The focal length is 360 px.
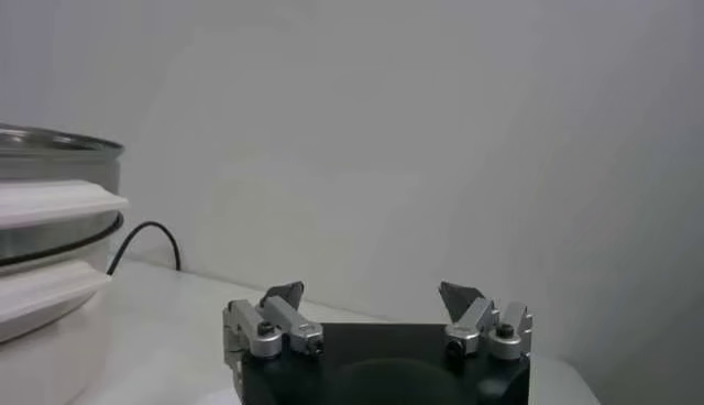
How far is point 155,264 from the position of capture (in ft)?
2.053

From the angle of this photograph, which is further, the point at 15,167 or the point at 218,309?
the point at 218,309

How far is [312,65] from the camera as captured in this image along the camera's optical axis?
51.5 cm

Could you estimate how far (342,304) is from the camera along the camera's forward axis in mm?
561

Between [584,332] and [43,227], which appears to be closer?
[43,227]

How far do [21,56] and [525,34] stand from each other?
83.0cm

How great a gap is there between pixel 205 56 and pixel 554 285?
1.999ft

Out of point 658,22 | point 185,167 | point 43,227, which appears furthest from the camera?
point 185,167

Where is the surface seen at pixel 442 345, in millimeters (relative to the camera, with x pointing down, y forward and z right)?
(60, 153, 37)

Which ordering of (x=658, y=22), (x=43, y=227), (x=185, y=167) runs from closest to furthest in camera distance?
1. (x=43, y=227)
2. (x=658, y=22)
3. (x=185, y=167)

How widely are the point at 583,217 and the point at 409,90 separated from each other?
0.914ft

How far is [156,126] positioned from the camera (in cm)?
59.3

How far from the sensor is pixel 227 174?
57.2 centimetres

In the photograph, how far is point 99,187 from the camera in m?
0.260

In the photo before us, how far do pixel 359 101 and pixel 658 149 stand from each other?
1.228 feet

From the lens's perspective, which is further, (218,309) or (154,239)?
(154,239)

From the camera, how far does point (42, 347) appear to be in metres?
0.265

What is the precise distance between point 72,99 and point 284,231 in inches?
17.77

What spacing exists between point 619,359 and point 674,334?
0.071 metres

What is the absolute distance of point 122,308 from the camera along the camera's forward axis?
0.472 m

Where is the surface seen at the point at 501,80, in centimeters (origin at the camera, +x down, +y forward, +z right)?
(-15.7, 45.7, 18.5)

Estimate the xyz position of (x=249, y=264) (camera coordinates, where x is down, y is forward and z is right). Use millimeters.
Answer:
(99, 587, -174)

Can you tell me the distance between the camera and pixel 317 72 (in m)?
0.514
